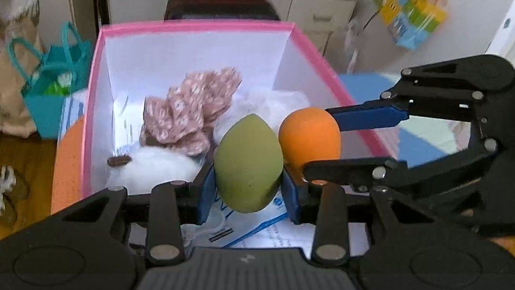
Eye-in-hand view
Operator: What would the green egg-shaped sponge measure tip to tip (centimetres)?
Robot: Approximately 5.0 cm
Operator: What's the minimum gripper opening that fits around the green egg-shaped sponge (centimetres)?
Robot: Approximately 3.5 cm
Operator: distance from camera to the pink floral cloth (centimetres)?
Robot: Approximately 19.4 cm
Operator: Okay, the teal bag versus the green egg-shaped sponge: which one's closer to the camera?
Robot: The green egg-shaped sponge
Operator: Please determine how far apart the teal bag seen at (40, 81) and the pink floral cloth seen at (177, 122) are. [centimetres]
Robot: Approximately 81.9 cm
